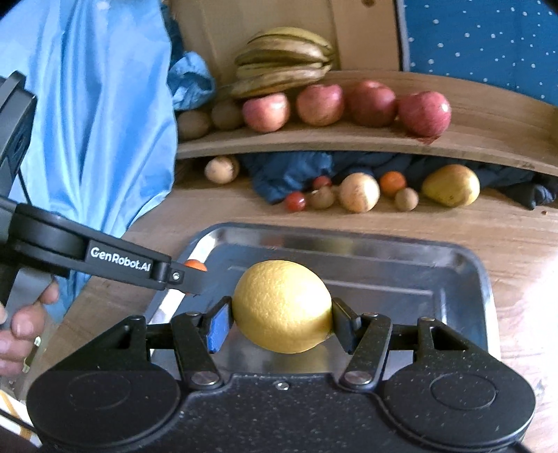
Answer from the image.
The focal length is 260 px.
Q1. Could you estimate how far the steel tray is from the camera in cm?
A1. ~21.9 centimeters

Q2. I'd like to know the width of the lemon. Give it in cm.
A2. ~5.0 centimeters

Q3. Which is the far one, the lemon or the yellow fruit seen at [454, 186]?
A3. the yellow fruit

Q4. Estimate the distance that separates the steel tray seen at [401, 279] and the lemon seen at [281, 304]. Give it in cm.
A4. ~14.9 centimeters

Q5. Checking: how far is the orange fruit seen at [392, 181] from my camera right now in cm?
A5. ~29.0 centimeters

